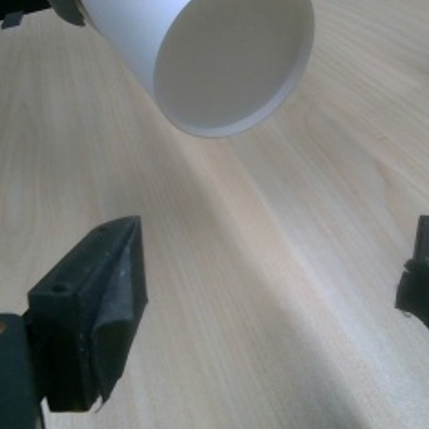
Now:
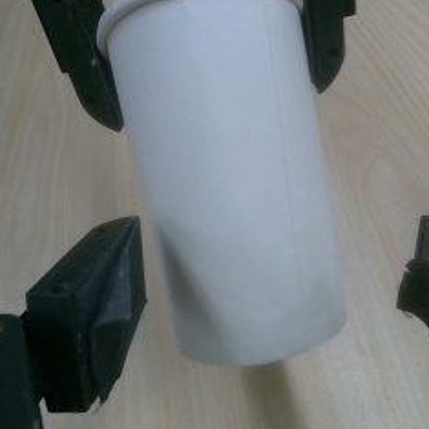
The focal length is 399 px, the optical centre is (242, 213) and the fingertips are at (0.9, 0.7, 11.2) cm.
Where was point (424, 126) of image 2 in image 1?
[349, 75]
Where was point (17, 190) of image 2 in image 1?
[6, 193]
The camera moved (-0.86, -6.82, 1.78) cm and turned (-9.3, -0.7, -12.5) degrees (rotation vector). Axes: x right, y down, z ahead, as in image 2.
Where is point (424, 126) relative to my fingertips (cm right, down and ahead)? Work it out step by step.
In image 1: (349, 75)
Lens distortion: small
With the camera's turn undone = (349, 75) rotated by (9.3, 0.7, 12.5) degrees = (398, 27)
Disparity in y = 27 − 126 = -99 px
Pixels from centre = 27 − 213 = -186 px
Depth = (focal length × move down − pixels from centre × move ahead) ÷ disparity = (399 × (-6.82) − (-186) × 1.78) ÷ (-99) = (-2721.18 − (-331.08)) ÷ (-99) = -2390.1 ÷ (-99) = 24.1 cm
Right of the camera = (x − centre x) × depth ÷ focal length = (424 − 242) × 24.1 ÷ 399 = 11.0 cm
Down from the camera = (y − centre y) × depth ÷ focal length = (126 − 213) × 24.1 ÷ 399 = -5.3 cm
Offset = (right, down, depth) − fingertips = (11.0, -5.3, 24.1) − (0.9, 0.7, 11.2) = (10.1, -6.0, 12.9) cm
Between the fingers? no
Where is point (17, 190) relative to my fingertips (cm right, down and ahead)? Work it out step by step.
In image 1: (6, 193)
Lens distortion: small
With the camera's turn undone = (6, 193) rotated by (9.3, 0.7, 12.5) degrees = (22, 76)
Disparity in y = 76 − 190 = -114 px
Pixels from centre = 76 − 213 = -137 px
Depth = (focal length × move down − pixels from centre × move ahead) ÷ disparity = (399 × (-6.82) − (-137) × 1.78) ÷ (-114) = (-2721.18 − (-243.86)) ÷ (-114) = -2477.32 ÷ (-114) = 21.7 cm
Right of the camera = (x − centre x) × depth ÷ focal length = (17 − 242) × 21.7 ÷ 399 = -12.2 cm
Down from the camera = (y − centre y) × depth ÷ focal length = (190 − 213) × 21.7 ÷ 399 = -1.3 cm
Offset = (right, down, depth) − fingertips = (-12.2, -1.3, 21.7) − (0.9, 0.7, 11.2) = (-13.1, -2.0, 10.5) cm
Between the fingers? no
